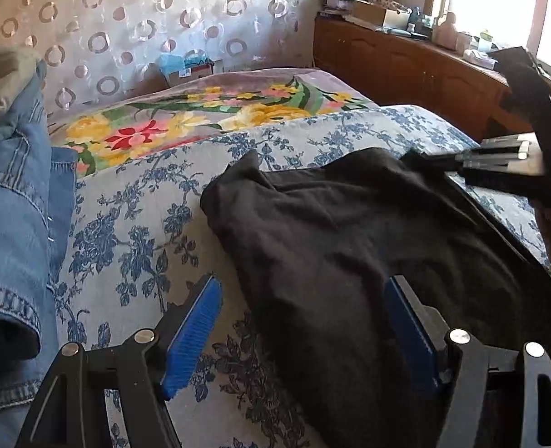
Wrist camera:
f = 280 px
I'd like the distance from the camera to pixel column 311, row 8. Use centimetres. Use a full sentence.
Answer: Looking through the camera, pixel column 311, row 8 is about 158.9 cm away.
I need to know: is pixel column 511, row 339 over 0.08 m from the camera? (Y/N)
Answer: Y
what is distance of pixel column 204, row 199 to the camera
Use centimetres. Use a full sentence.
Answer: From the viewpoint of this photo, pixel column 204, row 199 is 20.0 cm away.
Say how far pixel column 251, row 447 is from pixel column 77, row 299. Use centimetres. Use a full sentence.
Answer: The 3D distance between pixel column 251, row 447 and pixel column 77, row 299 comes to 14.9 cm.
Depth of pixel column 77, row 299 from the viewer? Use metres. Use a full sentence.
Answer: The z-distance from the camera to pixel column 77, row 299 is 0.159 m.
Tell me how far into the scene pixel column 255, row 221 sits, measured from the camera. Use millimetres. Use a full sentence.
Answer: Seen from the camera, pixel column 255, row 221 lies at a depth of 177 mm.
